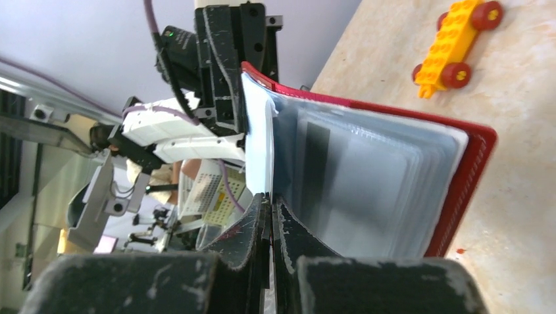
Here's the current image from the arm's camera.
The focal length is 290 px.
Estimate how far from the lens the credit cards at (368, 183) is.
About 13.2cm

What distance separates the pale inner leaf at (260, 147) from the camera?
About 17.2cm

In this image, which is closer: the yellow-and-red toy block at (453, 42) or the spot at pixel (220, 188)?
The yellow-and-red toy block at (453, 42)

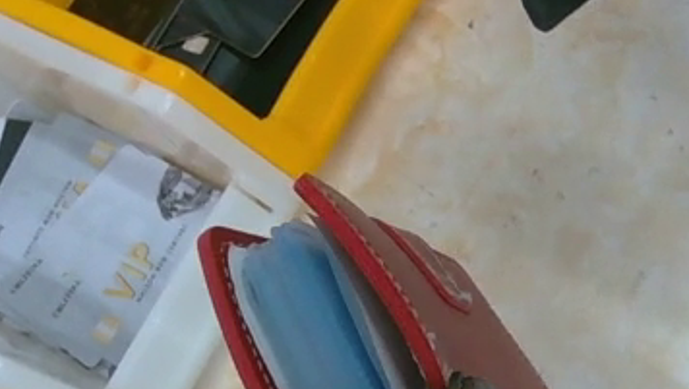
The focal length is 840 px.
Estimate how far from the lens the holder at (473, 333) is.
About 16.3cm

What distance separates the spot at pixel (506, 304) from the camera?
About 33.7cm

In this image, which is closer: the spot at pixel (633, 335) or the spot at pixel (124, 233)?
The spot at pixel (633, 335)

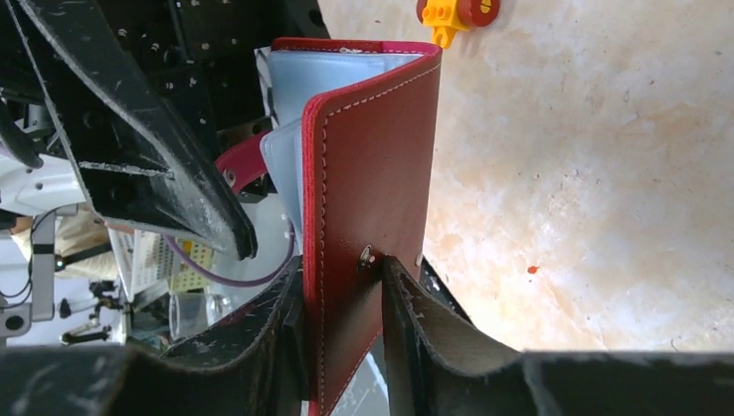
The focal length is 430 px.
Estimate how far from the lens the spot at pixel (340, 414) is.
About 45.8cm

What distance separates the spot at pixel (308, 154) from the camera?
About 9.7cm

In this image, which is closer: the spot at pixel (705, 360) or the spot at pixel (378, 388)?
The spot at pixel (705, 360)

